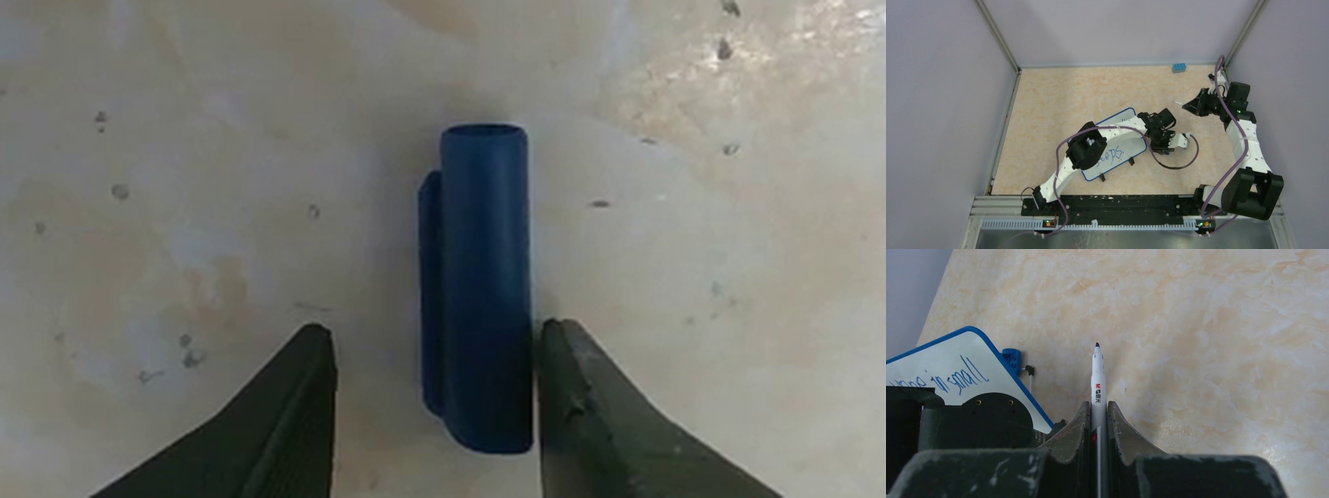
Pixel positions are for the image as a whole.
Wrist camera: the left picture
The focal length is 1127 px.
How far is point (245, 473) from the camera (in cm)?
9.3
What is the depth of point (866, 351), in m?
0.152
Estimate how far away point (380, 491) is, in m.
0.159
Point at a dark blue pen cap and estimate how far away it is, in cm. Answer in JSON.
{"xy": [479, 270], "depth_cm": 14.0}
